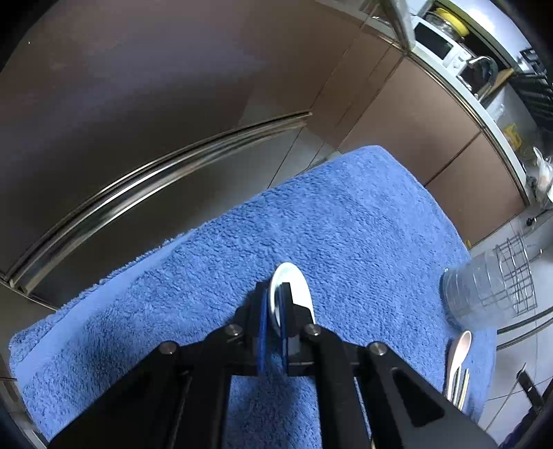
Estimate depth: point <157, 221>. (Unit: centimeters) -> Point <157, 221> sits about 26.1 centimeters away.
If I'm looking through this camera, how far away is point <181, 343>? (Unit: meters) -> Its depth is about 0.096 meters.
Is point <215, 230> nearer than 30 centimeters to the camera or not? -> Yes.
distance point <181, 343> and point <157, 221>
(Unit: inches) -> Estimated: 8.4 inches.
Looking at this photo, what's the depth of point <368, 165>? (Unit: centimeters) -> 27.6 centimeters from the camera.
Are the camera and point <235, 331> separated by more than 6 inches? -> No.
